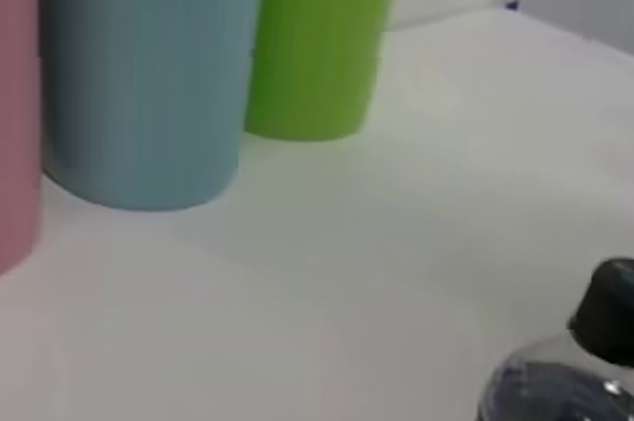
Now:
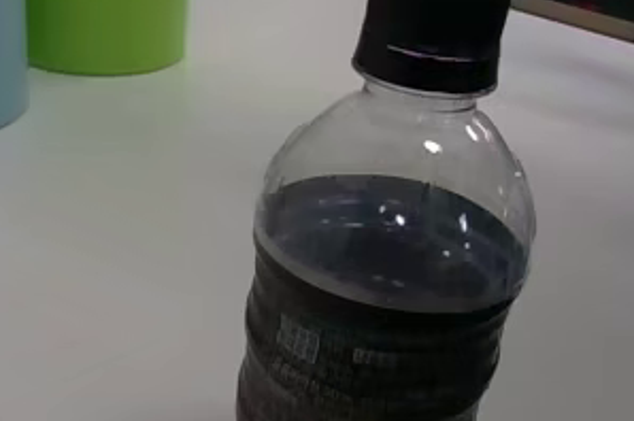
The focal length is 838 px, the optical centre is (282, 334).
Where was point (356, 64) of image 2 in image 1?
[572, 333]
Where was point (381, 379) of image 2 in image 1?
out of view
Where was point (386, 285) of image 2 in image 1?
out of view
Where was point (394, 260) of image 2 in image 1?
out of view
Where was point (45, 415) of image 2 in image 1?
out of view
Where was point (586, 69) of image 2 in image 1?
out of view
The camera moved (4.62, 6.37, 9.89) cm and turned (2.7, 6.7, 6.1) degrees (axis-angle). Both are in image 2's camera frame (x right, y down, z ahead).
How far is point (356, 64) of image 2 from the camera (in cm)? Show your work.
Match in image 1: (572, 333)
Lens distortion: small
Corrected for the turn = (572, 333) rotated by (-2.7, -6.7, -6.1) degrees = (467, 347)
Parallax in y = 347 - 64 = 283 px
Pixels from centre = 347 - 334 = 13 px
Depth = (focal length * move down - pixels from centre * move ahead) / parallax = (838 * 6.37 - 13 * 9.89) / 283 = (5338.06 - 128.57) / 283 = 5209.49 / 283 = 18.4 cm
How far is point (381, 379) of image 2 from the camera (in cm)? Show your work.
Match in image 1: out of view, so can't triangulate
Estimated depth ~ 19.6 cm
